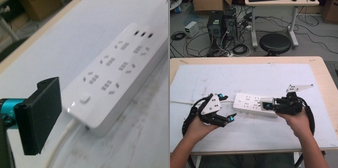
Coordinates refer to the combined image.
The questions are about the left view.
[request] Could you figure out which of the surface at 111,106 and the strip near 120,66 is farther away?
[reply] the strip near 120,66
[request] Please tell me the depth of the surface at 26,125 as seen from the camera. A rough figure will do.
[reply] around 7 centimetres
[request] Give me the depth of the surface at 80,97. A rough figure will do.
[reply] around 22 centimetres
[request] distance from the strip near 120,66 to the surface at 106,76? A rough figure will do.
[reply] around 3 centimetres
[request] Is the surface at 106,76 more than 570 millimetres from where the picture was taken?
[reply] no
